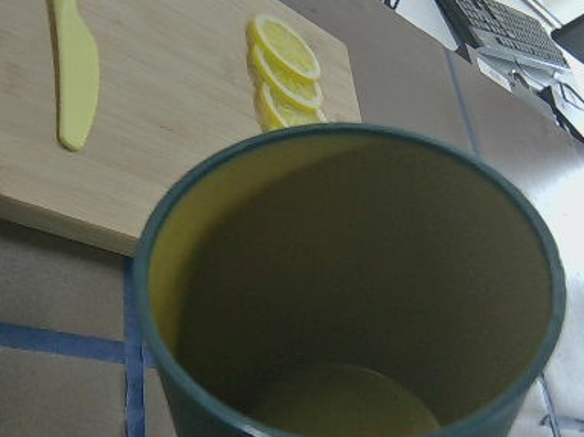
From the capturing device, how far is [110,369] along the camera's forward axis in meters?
0.305

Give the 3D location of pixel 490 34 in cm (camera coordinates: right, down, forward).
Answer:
(32.6, -30.4, 117.0)

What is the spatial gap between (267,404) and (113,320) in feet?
0.457

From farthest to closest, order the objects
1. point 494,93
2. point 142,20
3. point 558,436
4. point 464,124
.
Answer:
point 494,93
point 464,124
point 558,436
point 142,20

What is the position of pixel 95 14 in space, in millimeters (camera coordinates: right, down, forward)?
(-103, -108, 375)

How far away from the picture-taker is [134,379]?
1.018 ft

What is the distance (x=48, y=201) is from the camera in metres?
0.302

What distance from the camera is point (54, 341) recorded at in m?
0.292

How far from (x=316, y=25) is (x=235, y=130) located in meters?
0.204

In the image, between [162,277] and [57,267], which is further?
[57,267]

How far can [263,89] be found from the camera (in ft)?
1.462

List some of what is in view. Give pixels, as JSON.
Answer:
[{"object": "cup", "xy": [348, 358]}]

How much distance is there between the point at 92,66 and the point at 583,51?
888mm

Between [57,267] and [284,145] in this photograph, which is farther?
[57,267]

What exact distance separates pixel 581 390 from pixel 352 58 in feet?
1.172

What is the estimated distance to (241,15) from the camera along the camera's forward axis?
479 millimetres

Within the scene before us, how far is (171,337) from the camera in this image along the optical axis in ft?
0.526

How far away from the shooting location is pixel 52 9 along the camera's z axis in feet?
1.167
